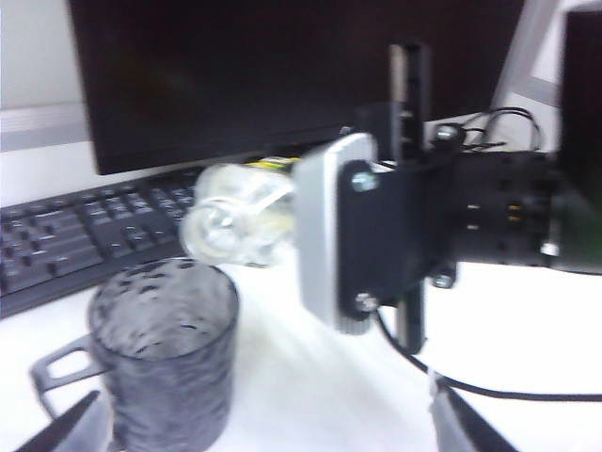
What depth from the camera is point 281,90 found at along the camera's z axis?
412 mm

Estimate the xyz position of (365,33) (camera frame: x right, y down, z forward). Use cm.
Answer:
(5.6, -19.2, 42.6)

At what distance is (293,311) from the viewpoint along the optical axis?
0.362m

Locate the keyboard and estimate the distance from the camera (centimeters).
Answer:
[86, 236], 37.5 centimeters

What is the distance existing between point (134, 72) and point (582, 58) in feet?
0.985

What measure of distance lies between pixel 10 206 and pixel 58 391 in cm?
20.8

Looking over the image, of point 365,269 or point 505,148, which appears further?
point 505,148

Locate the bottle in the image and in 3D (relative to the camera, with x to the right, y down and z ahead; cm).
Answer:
[236,227], at (-3.4, 0.0, 20.3)

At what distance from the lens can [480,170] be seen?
0.645ft

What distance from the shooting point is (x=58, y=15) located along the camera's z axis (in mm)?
367

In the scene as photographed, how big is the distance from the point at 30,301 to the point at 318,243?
0.271 metres

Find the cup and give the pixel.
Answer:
[167,353]

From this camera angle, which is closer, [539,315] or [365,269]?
[365,269]

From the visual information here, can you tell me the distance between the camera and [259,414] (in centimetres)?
28.1

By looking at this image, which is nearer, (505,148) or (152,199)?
(152,199)

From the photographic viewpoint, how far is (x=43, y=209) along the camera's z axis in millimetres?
399

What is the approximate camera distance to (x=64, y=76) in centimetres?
39.1

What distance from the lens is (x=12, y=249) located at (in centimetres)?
35.1

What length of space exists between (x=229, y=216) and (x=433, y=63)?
1.300ft

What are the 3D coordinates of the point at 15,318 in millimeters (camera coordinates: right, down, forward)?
(-220, 69, 321)
